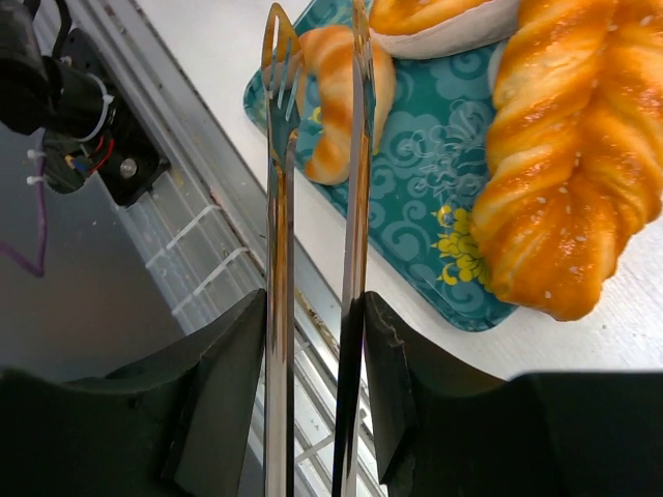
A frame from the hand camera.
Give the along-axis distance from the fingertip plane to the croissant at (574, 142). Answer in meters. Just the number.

0.098

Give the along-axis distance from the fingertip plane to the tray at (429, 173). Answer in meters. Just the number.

0.146

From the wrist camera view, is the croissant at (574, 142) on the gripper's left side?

no

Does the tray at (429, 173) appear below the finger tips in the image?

no

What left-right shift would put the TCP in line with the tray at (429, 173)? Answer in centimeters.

right by 7.5

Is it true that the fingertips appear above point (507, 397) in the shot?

yes

